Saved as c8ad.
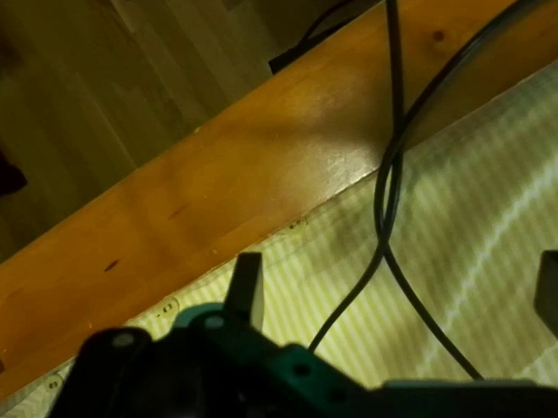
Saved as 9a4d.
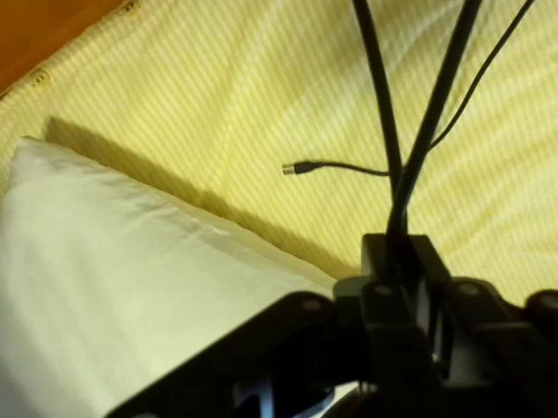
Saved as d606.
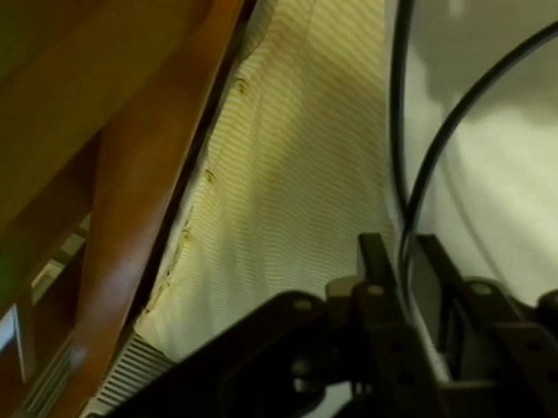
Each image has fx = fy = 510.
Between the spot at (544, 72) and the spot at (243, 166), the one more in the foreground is the spot at (544, 72).
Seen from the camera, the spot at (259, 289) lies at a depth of 72.8 centimeters.
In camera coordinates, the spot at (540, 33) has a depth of 22.0 centimeters.
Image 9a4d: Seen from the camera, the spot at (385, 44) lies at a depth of 47.1 centimeters.
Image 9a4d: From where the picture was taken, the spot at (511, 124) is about 50.8 centimeters away.
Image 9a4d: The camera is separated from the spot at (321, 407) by 12.2 centimeters.
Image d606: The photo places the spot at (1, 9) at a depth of 15.2 centimeters.
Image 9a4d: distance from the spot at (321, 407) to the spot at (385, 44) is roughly 41.2 centimeters
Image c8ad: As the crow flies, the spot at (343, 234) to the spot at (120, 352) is 25.3 centimeters.
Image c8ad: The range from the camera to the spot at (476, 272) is 31.8 centimeters.
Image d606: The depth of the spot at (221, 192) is 60.2 centimeters.
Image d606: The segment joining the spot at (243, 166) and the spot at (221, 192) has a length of 6.7 centimeters.
